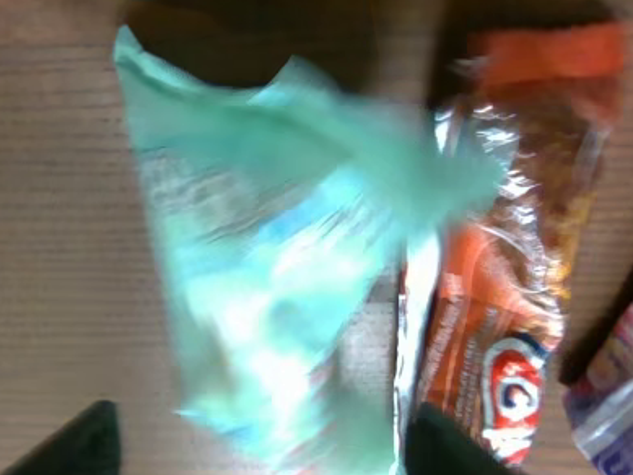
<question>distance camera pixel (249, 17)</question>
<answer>Maybe 11.8 centimetres.</answer>
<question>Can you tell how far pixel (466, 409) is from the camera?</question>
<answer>It's 14.6 centimetres away.</answer>
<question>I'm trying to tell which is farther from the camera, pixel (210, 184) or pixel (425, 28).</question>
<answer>Pixel (425, 28) is further.</answer>
